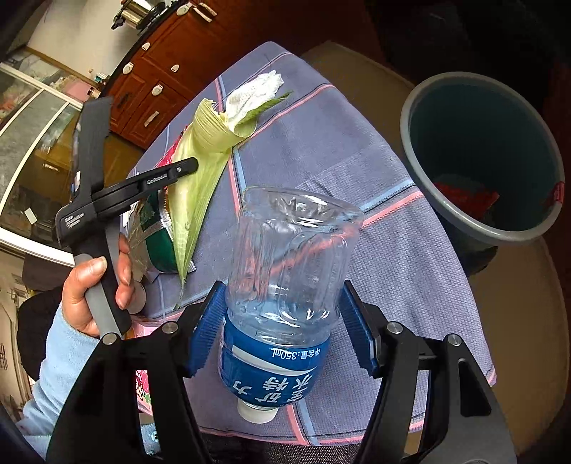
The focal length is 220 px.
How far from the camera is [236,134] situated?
0.780 feet

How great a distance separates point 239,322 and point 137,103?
1303 millimetres

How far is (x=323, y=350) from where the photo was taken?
9.8 centimetres

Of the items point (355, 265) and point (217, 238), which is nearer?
point (355, 265)

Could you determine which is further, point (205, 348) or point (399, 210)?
point (399, 210)

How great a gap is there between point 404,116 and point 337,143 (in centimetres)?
11.2

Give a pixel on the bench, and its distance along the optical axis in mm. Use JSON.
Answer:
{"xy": [410, 250], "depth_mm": 127}

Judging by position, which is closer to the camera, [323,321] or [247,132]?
[323,321]

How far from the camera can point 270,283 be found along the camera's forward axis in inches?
3.71

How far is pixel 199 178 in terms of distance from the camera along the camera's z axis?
22.8 centimetres

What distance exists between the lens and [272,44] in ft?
1.06

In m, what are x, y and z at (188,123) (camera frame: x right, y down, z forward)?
(-0.192, -0.219, 0.383)

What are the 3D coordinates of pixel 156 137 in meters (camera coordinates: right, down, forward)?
(-0.763, -0.563, 1.085)

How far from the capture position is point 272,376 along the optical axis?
0.284 ft

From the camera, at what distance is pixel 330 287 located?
3.81 inches

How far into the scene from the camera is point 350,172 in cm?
16.7

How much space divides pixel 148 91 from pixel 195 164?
1.09 metres

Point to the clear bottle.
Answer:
[289,271]

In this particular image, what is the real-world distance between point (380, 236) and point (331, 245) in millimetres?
63
